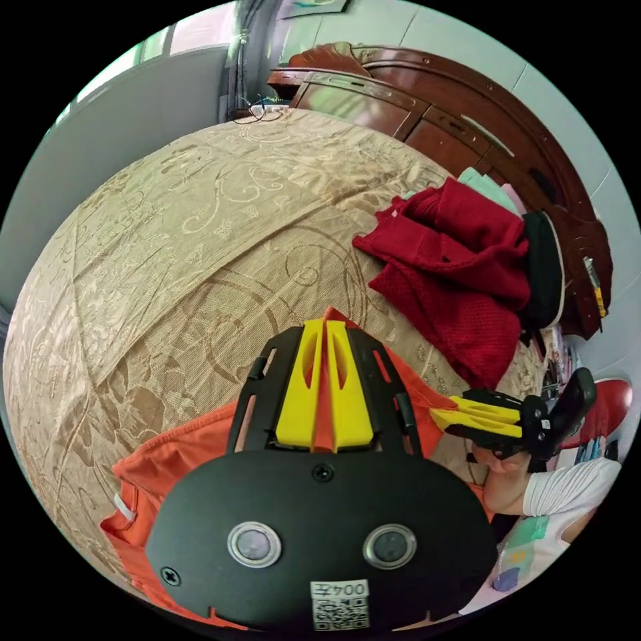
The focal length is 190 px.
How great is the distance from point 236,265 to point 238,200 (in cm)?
19.3

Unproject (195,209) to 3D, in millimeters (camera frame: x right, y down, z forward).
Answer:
(-288, -260, 312)

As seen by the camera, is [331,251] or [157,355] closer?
[157,355]

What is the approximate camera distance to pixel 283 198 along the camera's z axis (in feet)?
1.183

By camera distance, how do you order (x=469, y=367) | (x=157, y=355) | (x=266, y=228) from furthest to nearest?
(x=266, y=228) → (x=469, y=367) → (x=157, y=355)

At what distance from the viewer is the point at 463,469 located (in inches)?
9.89

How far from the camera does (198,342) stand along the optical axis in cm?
23.2

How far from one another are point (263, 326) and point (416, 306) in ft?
0.820

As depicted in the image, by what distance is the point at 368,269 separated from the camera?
1.114 feet

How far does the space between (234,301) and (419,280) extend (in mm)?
299

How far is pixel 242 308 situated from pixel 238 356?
0.238ft

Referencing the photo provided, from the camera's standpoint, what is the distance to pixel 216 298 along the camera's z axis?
257 millimetres

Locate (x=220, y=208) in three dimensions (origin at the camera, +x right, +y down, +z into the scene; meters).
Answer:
(-0.225, -0.251, 0.319)

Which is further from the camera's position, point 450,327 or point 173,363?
point 450,327

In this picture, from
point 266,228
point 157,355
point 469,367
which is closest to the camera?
point 157,355

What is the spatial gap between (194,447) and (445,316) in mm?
442

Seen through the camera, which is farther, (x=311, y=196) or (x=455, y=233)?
(x=311, y=196)

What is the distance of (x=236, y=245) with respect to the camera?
0.293 metres

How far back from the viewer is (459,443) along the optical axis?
271mm

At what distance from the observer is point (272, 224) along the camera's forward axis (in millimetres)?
324

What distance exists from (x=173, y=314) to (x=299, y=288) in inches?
8.09

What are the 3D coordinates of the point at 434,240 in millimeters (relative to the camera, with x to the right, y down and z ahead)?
(219, -170, 311)

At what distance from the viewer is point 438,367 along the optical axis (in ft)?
1.026
